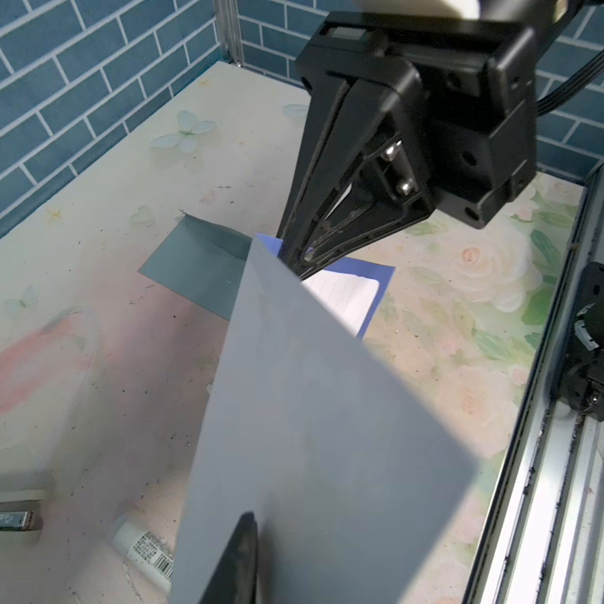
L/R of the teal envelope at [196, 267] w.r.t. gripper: left
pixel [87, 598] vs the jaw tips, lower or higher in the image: lower
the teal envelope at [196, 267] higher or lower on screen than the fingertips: higher
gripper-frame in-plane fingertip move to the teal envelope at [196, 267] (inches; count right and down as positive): [-4.9, 2.0]
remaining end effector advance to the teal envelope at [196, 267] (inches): 15.6
